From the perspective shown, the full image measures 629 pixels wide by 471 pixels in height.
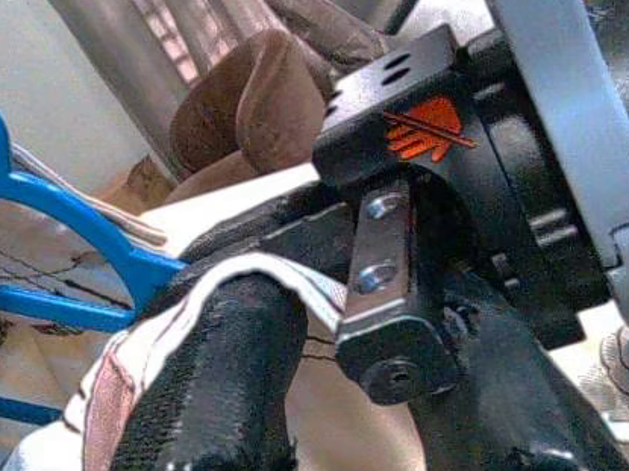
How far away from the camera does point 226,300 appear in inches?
3.15

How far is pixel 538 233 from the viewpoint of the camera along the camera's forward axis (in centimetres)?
10.8

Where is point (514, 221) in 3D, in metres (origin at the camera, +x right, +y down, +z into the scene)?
(0.035, -0.002, 0.108)

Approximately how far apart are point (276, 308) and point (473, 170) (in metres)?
0.047

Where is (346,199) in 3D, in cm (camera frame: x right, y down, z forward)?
(0.6, -0.7, 12.0)

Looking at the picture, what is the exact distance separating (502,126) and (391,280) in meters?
0.037

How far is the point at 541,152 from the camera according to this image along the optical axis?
0.104 metres

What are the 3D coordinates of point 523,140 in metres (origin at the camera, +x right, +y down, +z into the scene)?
(0.035, -0.016, 0.105)

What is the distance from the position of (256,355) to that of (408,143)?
0.180ft

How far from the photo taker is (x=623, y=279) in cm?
10.7

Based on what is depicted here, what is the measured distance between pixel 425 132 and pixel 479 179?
0.041 feet

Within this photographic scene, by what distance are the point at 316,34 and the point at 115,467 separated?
1005 millimetres

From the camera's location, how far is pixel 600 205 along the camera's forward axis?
10.2 cm

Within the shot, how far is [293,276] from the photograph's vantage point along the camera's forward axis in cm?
9.9

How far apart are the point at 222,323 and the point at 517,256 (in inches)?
2.33

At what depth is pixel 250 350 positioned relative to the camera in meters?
0.072

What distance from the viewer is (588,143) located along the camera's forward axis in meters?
0.099

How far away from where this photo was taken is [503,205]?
107 millimetres
